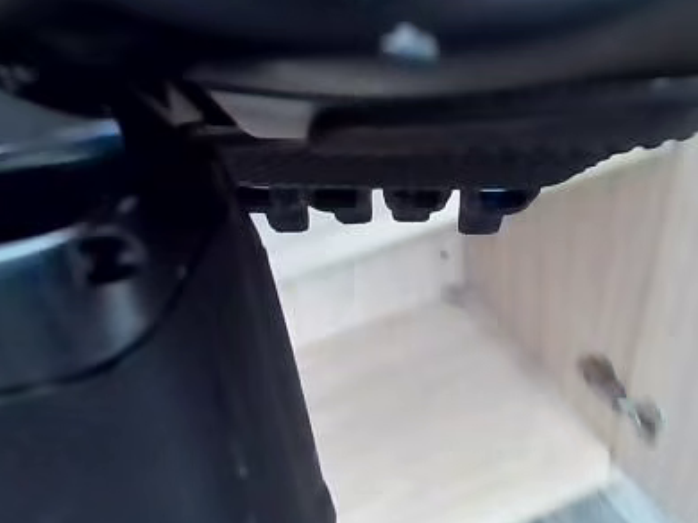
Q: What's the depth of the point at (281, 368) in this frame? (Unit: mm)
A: 68 mm
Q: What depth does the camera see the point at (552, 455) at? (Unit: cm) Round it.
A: 58 cm
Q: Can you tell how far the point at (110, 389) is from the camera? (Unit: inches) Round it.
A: 2 in
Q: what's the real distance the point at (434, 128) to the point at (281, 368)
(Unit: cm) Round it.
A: 3 cm
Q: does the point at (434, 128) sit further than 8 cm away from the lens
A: no
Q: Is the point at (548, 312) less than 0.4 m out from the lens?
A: no
